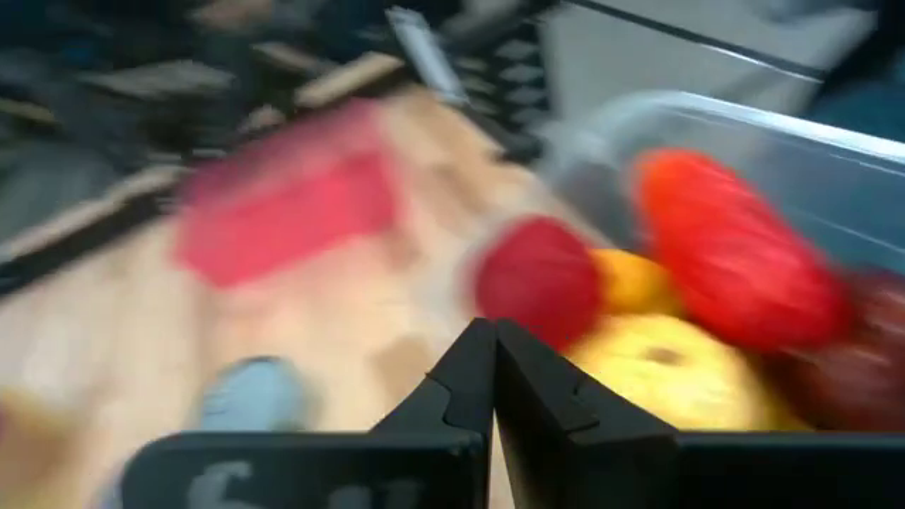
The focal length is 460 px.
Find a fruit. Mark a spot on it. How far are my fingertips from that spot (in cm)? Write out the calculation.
Where the fingertips would meet: at (497, 338), depth ~ 11.0 cm
Fruit: at (758, 284), depth ~ 17.4 cm
Forward = object depth - fingertip depth = 17.4 - 11.0 = 6.4 cm
Right of the fingertips ~ 10.6 cm
Down from the fingertips ~ -0.9 cm
Total distance = sqrt(forward**2 + right**2 + down**2) = sqrt(6.4**2 + 10.6**2 + (-0.9)**2) = 12.4 cm
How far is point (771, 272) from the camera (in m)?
0.174
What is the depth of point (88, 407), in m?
0.456
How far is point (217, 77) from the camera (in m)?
0.276
